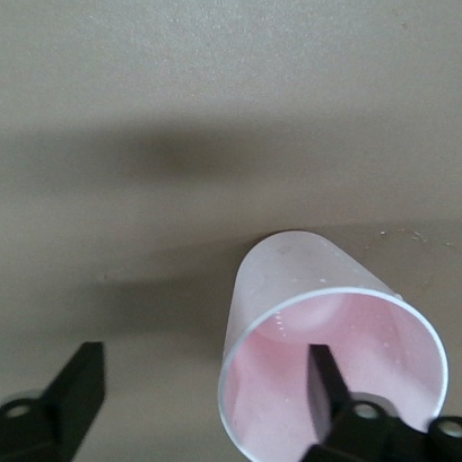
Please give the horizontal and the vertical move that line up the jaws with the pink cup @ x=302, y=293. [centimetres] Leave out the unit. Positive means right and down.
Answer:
(3.1, -3.6)
